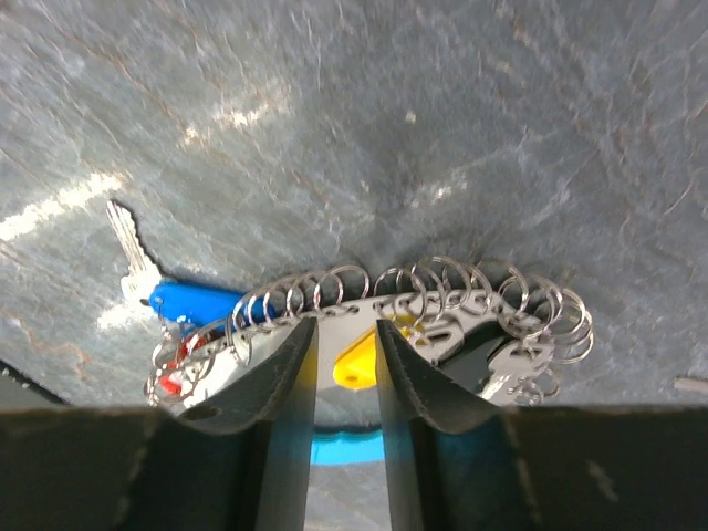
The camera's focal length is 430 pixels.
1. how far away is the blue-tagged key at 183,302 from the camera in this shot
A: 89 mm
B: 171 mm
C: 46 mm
B
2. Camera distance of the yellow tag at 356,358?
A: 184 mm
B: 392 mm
A
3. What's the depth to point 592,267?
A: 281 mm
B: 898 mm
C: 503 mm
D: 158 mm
D
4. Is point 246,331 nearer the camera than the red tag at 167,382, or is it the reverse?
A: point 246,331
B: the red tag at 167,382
A
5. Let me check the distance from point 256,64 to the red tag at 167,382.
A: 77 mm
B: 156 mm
B
